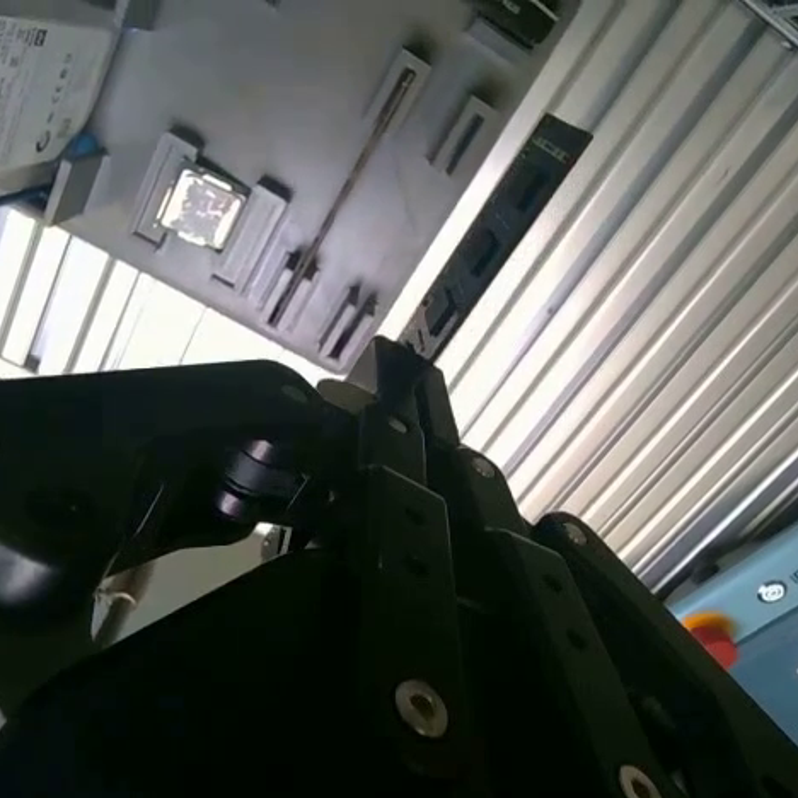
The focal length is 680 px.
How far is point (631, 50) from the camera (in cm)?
30.4
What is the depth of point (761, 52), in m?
0.303
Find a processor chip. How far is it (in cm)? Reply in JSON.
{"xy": [202, 205], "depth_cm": 32.6}
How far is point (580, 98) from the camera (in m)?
0.314
